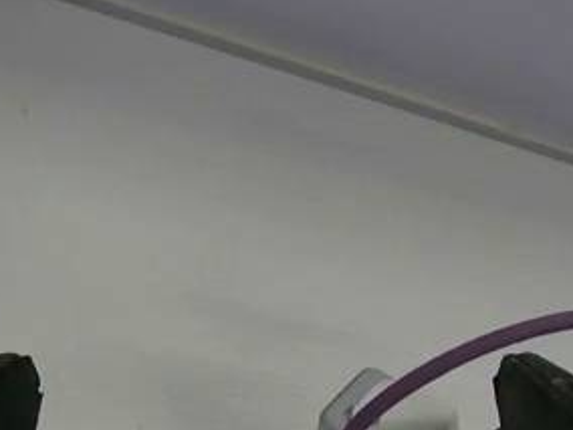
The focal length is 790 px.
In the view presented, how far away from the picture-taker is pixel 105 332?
47.5 centimetres

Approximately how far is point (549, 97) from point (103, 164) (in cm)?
43.6

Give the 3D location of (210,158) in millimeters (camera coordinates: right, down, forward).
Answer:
(-57, -42, 600)

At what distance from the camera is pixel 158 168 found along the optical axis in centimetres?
57.7

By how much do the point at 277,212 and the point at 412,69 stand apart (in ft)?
0.80

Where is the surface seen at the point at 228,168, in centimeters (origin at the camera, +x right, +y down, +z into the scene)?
(-4.3, -3.4, 60.1)

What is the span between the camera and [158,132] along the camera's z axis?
60.0 centimetres

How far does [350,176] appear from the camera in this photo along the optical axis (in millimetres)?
639

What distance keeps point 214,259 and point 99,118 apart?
143mm

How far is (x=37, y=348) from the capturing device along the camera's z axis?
17.86 inches

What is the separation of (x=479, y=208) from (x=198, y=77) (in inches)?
10.15

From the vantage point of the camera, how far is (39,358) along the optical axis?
450mm

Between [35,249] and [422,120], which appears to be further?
[422,120]

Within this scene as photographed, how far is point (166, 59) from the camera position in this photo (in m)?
0.66

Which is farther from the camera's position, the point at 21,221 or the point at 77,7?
the point at 77,7

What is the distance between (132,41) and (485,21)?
0.31 meters

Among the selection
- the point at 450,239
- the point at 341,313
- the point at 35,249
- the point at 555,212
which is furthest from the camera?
the point at 555,212

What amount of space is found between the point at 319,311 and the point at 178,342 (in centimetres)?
10.5

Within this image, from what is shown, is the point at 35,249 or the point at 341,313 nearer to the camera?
the point at 35,249

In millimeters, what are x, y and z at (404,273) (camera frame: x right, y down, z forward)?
(88, 44, 590)

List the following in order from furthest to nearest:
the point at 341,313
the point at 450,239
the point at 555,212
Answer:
the point at 555,212, the point at 450,239, the point at 341,313

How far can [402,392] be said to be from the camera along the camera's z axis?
30.0 cm

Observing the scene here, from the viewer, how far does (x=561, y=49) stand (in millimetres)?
722
